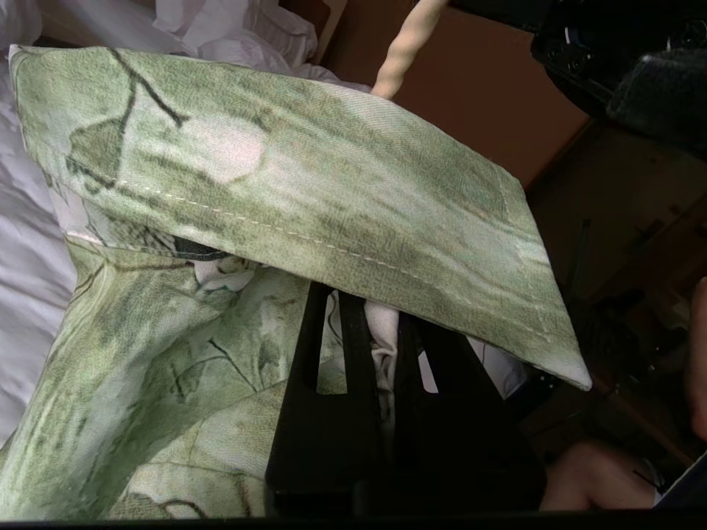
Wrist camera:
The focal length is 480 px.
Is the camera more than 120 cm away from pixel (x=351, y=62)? Yes
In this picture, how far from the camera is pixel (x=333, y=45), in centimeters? 273.8 cm
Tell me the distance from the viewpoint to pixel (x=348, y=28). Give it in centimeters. 267.3 cm
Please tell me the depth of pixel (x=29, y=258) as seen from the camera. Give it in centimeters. 55.0 cm
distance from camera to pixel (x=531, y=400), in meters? 1.209 m
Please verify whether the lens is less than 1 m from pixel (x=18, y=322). Yes
